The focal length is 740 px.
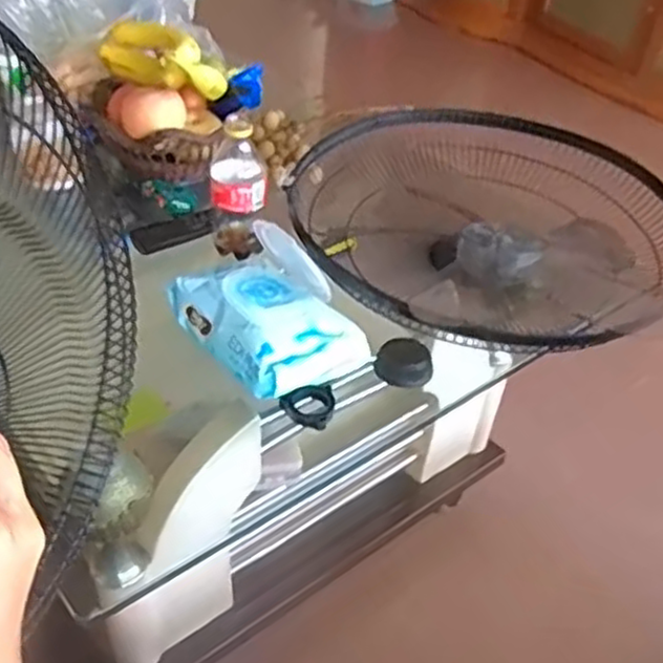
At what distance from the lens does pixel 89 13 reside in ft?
3.83

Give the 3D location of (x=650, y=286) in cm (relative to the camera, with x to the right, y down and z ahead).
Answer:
(35.2, -4.5, 83.9)

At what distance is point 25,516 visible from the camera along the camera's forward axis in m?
0.29

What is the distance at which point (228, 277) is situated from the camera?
0.73m

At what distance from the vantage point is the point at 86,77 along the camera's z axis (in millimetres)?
1076

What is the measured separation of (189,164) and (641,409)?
38.29 inches

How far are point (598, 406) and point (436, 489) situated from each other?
0.41m

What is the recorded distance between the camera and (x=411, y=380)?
2.315 feet

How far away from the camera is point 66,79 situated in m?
1.08

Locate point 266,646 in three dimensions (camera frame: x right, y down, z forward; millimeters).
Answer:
(-89, 432, 964)

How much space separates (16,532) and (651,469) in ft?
4.14

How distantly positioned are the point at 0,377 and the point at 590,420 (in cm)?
113.2

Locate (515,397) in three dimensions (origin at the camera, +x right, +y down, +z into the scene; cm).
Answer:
(30.6, 11.5, 124.0)

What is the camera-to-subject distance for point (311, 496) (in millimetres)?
963

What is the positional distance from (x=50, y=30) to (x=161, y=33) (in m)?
0.27

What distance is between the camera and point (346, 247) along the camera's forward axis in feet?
2.82

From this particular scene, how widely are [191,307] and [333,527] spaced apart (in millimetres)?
493

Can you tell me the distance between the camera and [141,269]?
3.259ft
